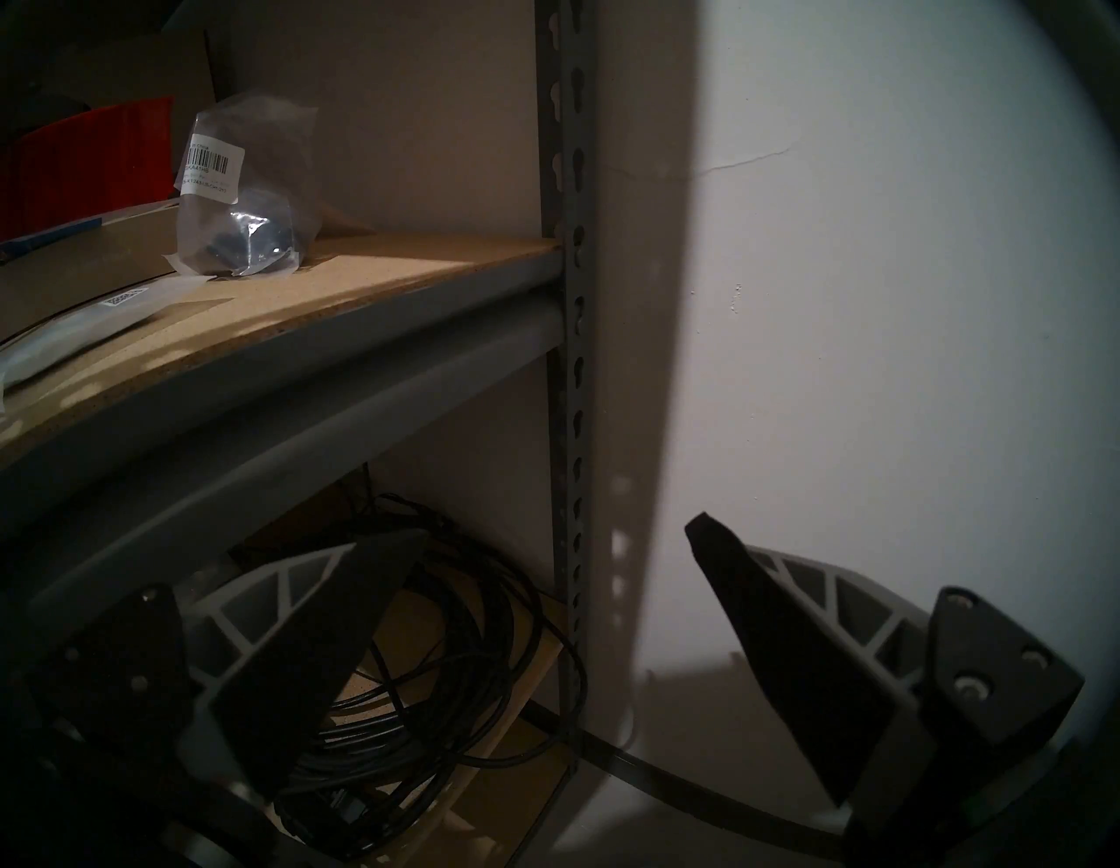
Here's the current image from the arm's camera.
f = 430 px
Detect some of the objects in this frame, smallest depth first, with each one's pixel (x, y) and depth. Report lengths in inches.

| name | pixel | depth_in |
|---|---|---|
| clear plastic bag | [245, 180] | 7.0 |
| coiled black cable | [358, 785] | 10.9 |

